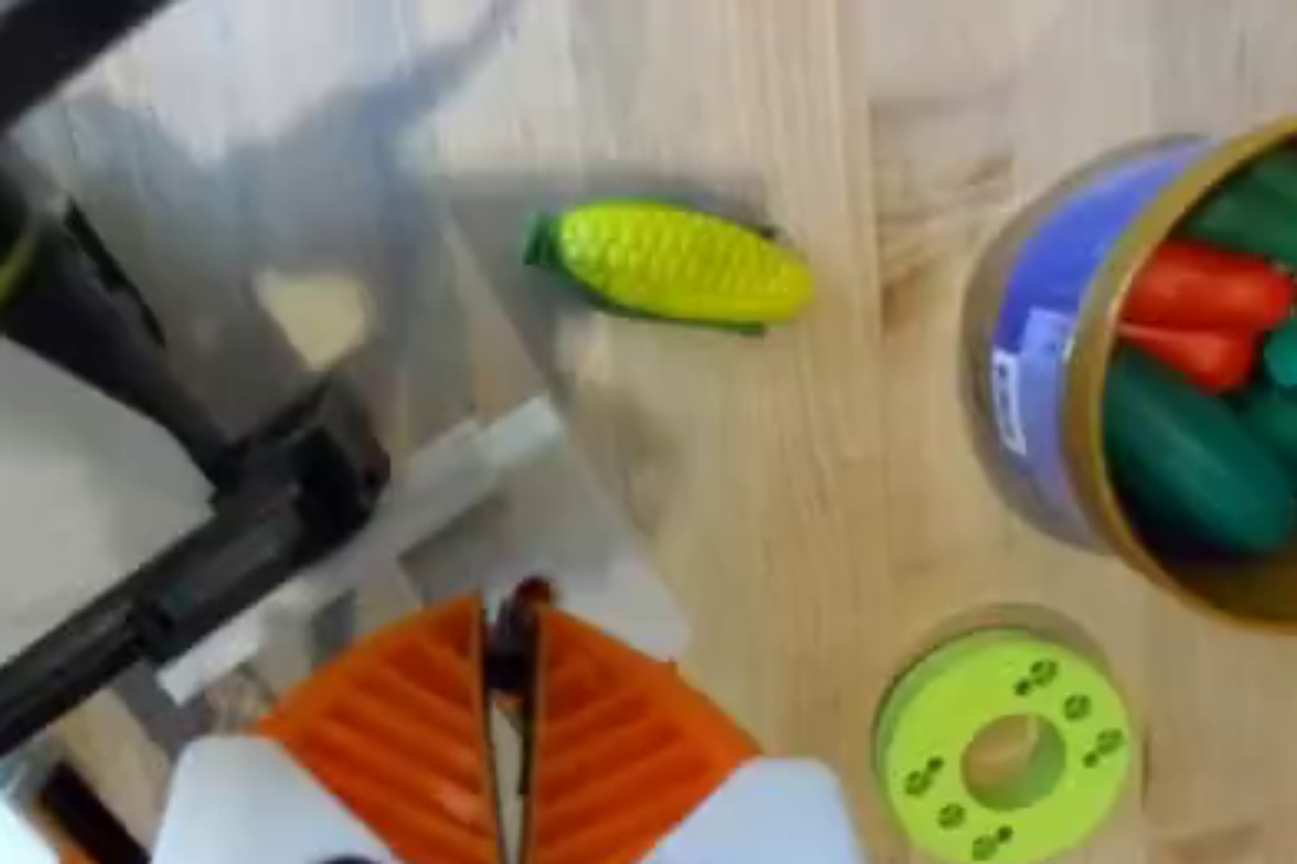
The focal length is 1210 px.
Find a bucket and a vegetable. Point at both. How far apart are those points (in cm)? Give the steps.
Bucket: at (1037, 365), depth ≈ 34.2 cm
Vegetable: at (670, 269), depth ≈ 36.2 cm
Offset across the image ≈ 10.6 cm
Depth offset = 36.2 - 34.2 = 2.0 cm
Straight-line distance = √(offset across the image² + depth offset²) = √(10.6² + 2.0²) = 10.8 cm
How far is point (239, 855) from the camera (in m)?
0.144
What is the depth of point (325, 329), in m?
0.394
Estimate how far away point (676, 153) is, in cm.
38.4
